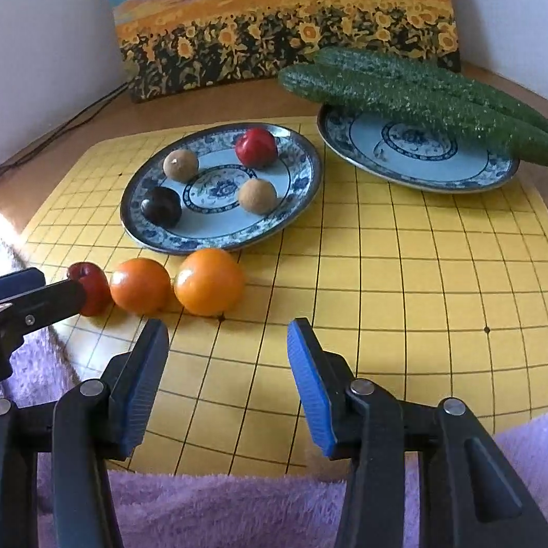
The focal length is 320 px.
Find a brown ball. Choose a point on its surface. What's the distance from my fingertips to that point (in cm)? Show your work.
Where the fingertips would meet: pixel (232, 331), depth ≈ 12.9 cm
Brown ball: pixel (255, 195), depth ≈ 18.8 cm
Ahead = object depth − fingertip depth = 18.8 − 12.9 = 5.9 cm
Right of the fingertips ≈ 1.5 cm
Down from the fingertips ≈ -6.4 cm
Distance = √(ahead² + right² + down²) = √(5.9² + 1.5² + (-6.4)²) = 8.8 cm
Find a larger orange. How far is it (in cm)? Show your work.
Location: (209, 278)
Opposite edges: (183, 305), (234, 260)
Span in pixels = √((234 − 183)² + (305 − 260)²) = 68 px
Physical span ≈ 3.3 cm
Depth = focal length × physical span ÷ span in pixels = 320 × 3.3 ÷ 68 = 15.5 cm
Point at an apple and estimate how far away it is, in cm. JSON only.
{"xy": [85, 273], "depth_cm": 17.3}
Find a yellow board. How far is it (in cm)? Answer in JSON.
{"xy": [438, 297], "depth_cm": 14.0}
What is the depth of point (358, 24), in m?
0.322
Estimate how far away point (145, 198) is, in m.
0.208
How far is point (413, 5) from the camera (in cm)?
28.5
